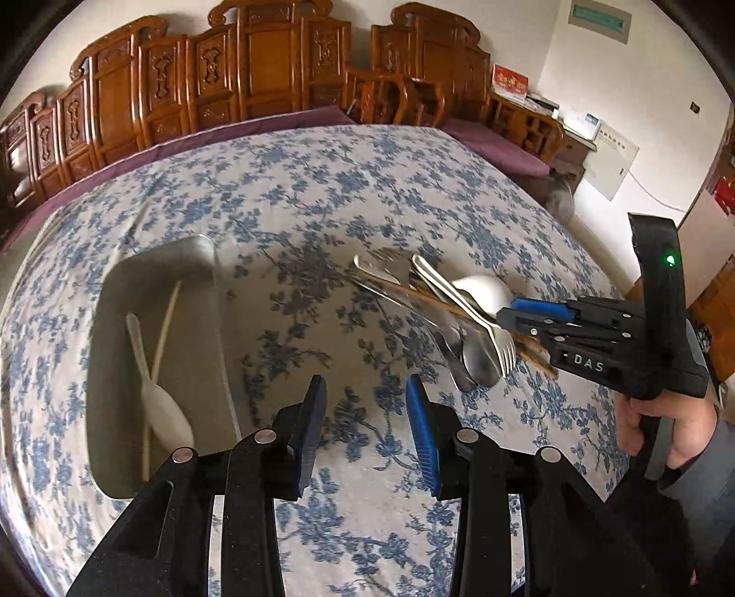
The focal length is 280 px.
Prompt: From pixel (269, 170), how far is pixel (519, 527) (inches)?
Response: approximately 21.3 inches

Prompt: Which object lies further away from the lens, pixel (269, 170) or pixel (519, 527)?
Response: pixel (269, 170)

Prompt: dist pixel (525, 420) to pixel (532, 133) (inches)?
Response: approximately 55.2 inches

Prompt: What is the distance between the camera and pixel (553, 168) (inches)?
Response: approximately 44.3 inches

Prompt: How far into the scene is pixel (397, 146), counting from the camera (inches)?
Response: approximately 19.9 inches

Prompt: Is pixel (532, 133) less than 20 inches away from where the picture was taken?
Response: no

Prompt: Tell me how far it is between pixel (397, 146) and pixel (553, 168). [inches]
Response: approximately 47.4 inches

